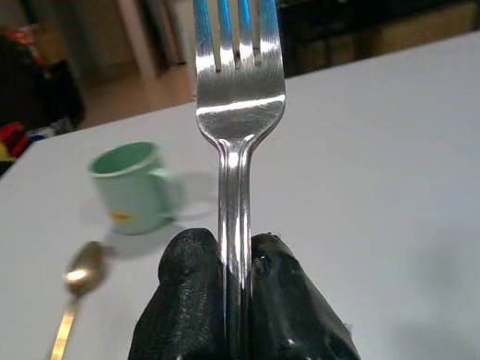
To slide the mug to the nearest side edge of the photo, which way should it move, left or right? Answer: left
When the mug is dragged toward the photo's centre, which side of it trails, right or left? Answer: left
